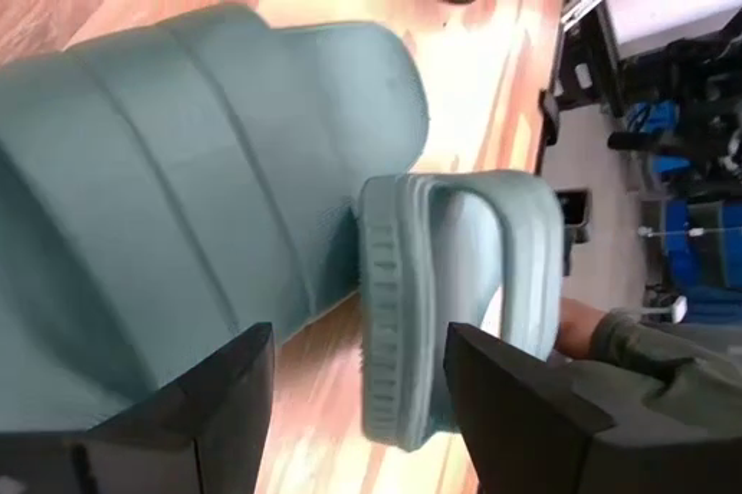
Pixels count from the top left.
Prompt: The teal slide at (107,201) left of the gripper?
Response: yes

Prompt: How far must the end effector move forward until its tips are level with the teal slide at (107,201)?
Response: 0.6 cm

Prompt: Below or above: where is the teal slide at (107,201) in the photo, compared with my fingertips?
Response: above

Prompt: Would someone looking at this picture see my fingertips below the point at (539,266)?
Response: yes

